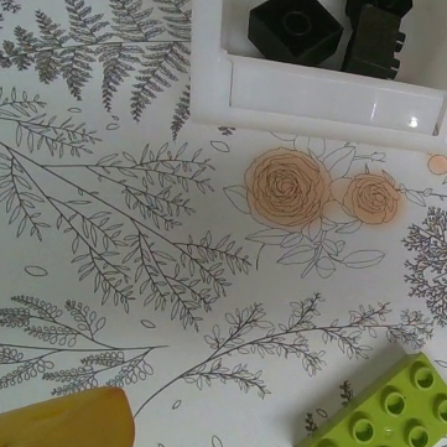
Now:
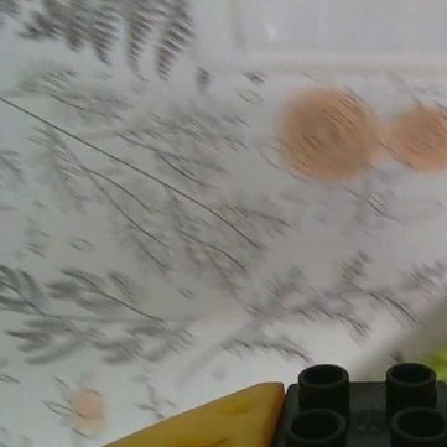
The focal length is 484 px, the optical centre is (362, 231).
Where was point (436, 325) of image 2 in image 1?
[378, 358]
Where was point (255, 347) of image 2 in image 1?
[213, 377]
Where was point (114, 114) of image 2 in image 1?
[83, 147]
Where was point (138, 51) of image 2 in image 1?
[112, 92]
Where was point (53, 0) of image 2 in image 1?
[28, 33]
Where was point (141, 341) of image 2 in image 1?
[95, 370]
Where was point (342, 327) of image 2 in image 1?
[296, 359]
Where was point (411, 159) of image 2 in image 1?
[360, 214]
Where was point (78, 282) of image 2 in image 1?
[29, 309]
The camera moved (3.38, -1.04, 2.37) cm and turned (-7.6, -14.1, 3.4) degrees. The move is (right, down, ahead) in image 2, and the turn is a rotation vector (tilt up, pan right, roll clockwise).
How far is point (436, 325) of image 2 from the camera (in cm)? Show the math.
Match in image 1: (378, 358)
Lens distortion: small
With the camera's turn undone = (378, 358) rotated by (7.6, 14.1, -3.4) degrees = (505, 290)
Parallax in x = 505 - 436 = 69 px
Pixels from centre = 505 - 362 = 143 px
Depth = (focal length · move right - pixels from centre · move ahead) / parallax = (484 · 3.38 - 143 · 2.37) / 69 = (1635.92 - 338.91) / 69 = 1297.01 / 69 = 18.8 cm
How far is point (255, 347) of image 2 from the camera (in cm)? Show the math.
Match in image 1: (213, 377)
Lens distortion: small
With the camera's turn undone = (213, 377) rotated by (7.6, 14.1, -3.4) degrees = (345, 309)
Parallax in x = 345 - 255 = 90 px
Pixels from centre = 345 - 362 = -17 px
Depth = (focal length · move right - pixels from centre · move ahead) / parallax = (484 · 3.38 - (-17) · 2.37) / 90 = (1635.92 - (-40.29)) / 90 = 1676.21 / 90 = 18.6 cm
